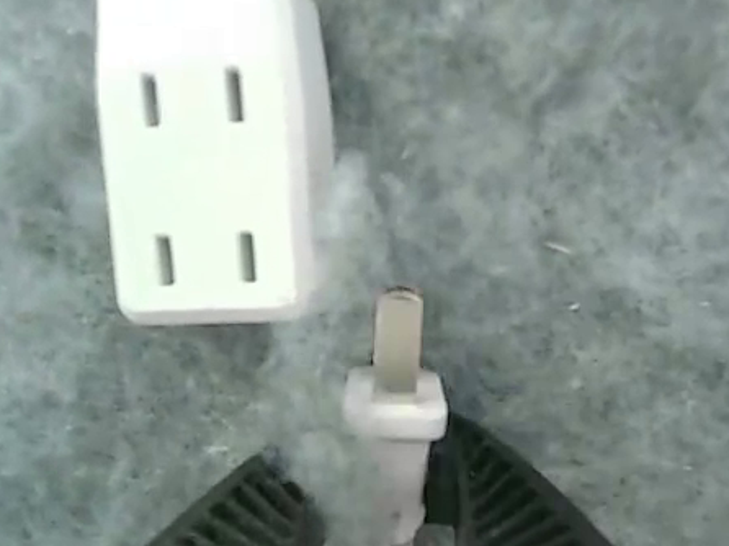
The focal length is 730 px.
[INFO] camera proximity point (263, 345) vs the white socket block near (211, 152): white socket block near (211, 152)
